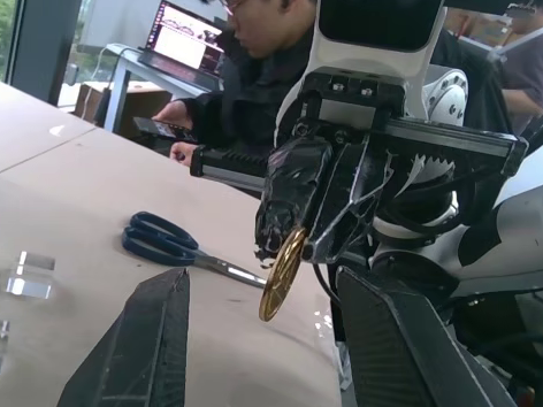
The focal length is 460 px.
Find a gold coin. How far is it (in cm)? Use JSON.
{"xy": [287, 263], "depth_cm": 12.3}
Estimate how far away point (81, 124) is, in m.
0.679
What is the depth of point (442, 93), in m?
0.236
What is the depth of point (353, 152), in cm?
15.6
